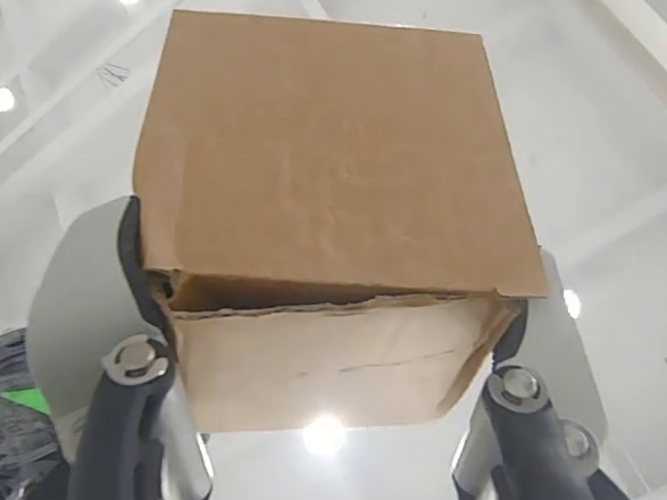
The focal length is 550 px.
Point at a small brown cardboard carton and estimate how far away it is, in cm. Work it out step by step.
Position in the image: (342, 255)
Edges: (141, 223), (526, 209)
Apparent span = √((526 − 141)² + (223 − 209)²) = 385 px
True span ≈ 7.8 cm
Depth = focal length × true span / apparent span = 550 × 7.8 / 385 = 11.1 cm
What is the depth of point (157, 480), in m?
0.079
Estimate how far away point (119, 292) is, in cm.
9.6
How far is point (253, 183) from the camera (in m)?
0.113
